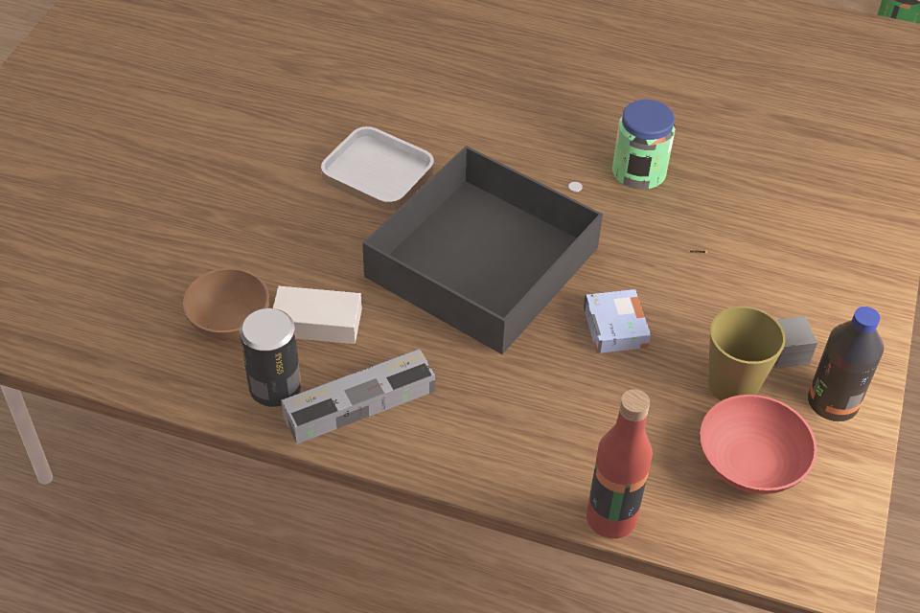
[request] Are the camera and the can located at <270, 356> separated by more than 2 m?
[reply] No.
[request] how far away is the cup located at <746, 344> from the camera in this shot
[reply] 1.68 m.
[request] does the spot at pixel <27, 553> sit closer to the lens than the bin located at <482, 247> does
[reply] No.
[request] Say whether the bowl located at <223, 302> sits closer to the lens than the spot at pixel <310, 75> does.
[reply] Yes.
